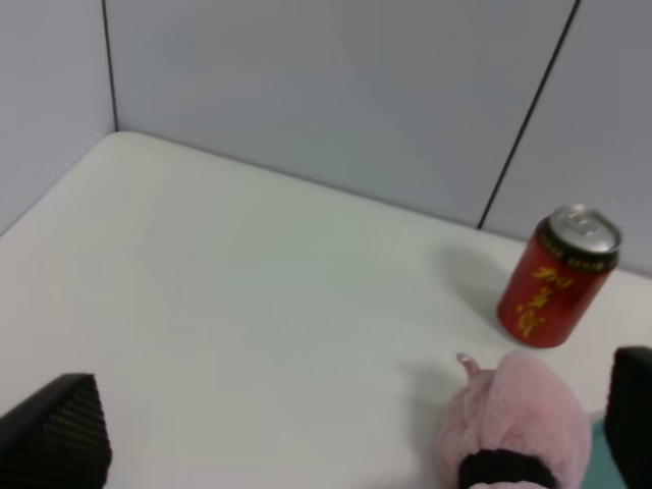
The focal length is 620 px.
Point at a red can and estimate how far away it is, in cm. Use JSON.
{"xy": [557, 276], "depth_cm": 47.1}
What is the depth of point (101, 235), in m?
0.53
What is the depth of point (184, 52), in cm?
61.4
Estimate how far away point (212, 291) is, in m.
0.51
